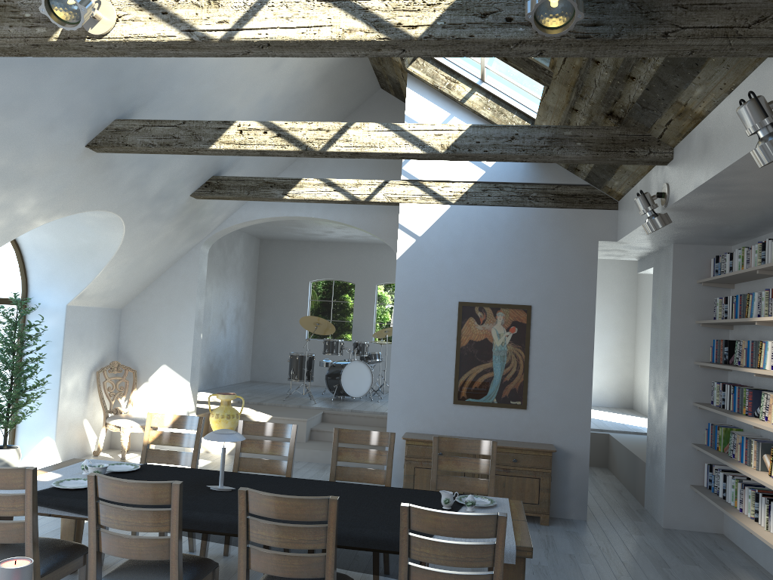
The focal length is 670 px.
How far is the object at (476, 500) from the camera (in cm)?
407.6
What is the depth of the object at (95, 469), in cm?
412.8
